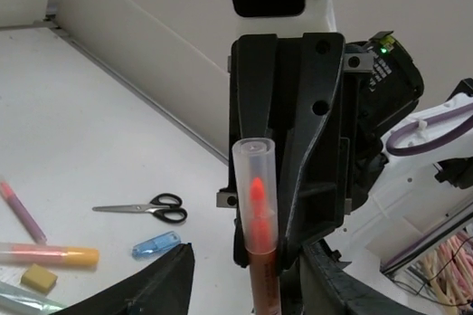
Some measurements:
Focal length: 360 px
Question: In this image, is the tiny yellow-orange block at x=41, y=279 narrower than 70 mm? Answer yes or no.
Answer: Yes.

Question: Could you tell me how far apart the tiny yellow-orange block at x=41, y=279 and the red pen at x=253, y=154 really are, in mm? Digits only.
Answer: 421

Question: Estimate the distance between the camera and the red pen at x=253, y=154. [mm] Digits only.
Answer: 102

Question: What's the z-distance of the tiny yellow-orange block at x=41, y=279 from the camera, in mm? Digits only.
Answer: 420

